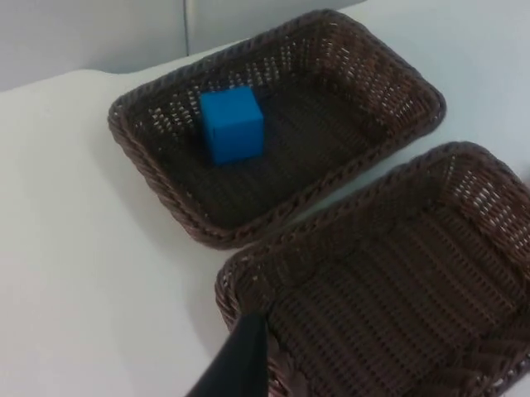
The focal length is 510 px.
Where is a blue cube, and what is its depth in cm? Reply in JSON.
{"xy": [233, 117], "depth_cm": 47.2}
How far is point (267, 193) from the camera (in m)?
0.491
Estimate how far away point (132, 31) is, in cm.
58.0
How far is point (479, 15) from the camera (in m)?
0.701
